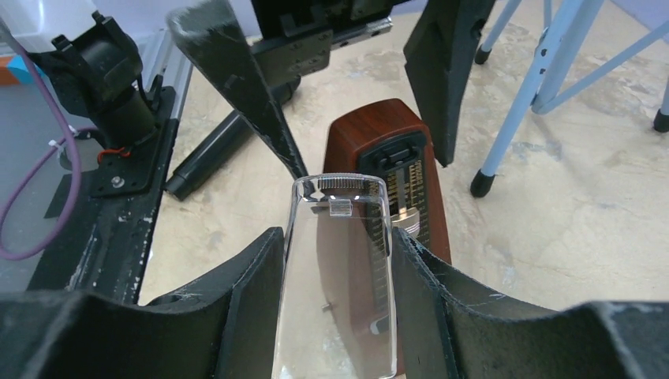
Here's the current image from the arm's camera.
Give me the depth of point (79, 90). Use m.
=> 0.345 meters or so.
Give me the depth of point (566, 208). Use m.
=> 0.342 meters or so.
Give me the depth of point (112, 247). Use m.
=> 0.358 meters or so.
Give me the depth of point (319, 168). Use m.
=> 0.401 meters or so.
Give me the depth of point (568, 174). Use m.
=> 0.366 meters or so.
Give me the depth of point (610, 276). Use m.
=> 0.298 meters or so.
